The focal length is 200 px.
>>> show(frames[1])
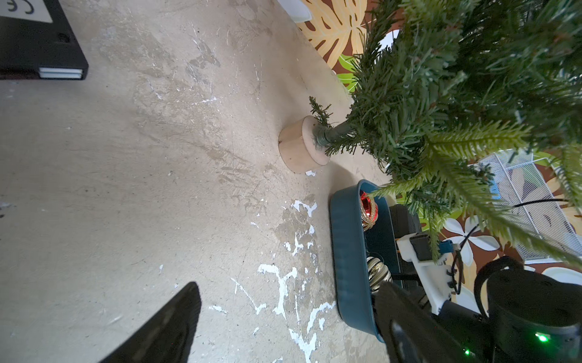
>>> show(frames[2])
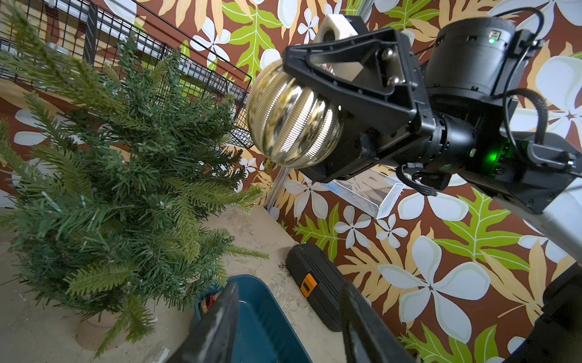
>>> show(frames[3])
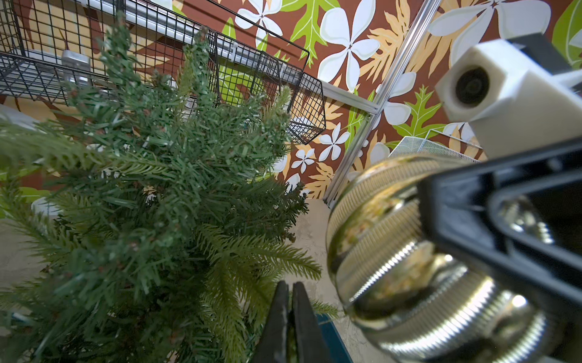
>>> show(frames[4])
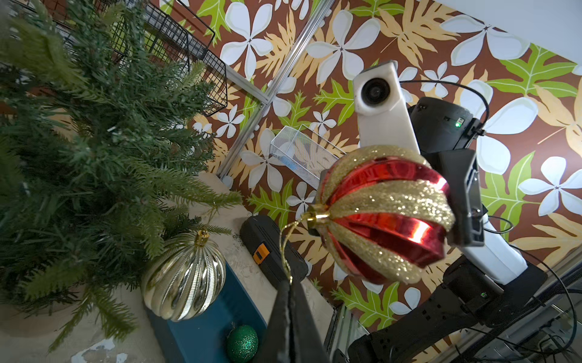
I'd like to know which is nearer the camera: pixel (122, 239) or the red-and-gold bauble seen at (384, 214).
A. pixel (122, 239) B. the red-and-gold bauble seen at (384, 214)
B. the red-and-gold bauble seen at (384, 214)

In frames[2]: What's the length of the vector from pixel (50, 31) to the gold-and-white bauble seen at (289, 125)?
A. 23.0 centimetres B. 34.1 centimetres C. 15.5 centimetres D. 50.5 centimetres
D. 50.5 centimetres

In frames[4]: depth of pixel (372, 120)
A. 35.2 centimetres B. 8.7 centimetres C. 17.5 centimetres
C. 17.5 centimetres

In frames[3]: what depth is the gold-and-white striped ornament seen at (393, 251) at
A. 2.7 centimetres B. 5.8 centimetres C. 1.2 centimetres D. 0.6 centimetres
B. 5.8 centimetres

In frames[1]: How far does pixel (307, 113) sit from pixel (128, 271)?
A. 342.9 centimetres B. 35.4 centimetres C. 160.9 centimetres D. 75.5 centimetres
B. 35.4 centimetres

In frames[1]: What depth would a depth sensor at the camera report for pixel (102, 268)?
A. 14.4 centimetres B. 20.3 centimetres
A. 14.4 centimetres

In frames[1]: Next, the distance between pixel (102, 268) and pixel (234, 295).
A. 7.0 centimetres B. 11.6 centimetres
B. 11.6 centimetres

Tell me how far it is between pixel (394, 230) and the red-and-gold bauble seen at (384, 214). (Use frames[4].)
0.8 centimetres.

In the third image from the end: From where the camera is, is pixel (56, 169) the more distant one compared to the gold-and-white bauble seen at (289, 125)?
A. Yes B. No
A. Yes

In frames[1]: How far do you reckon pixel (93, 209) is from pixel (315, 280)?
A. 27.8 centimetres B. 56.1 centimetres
A. 27.8 centimetres

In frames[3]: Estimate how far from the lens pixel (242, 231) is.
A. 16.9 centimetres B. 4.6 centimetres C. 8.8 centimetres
A. 16.9 centimetres

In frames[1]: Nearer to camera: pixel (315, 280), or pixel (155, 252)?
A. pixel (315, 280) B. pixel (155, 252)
B. pixel (155, 252)

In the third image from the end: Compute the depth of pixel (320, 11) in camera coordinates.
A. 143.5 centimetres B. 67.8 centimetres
B. 67.8 centimetres

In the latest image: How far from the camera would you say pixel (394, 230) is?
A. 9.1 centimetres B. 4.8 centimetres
A. 9.1 centimetres

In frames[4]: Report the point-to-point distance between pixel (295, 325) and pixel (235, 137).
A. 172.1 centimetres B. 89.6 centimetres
B. 89.6 centimetres

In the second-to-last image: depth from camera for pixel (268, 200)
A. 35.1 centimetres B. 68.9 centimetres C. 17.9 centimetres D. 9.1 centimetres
C. 17.9 centimetres

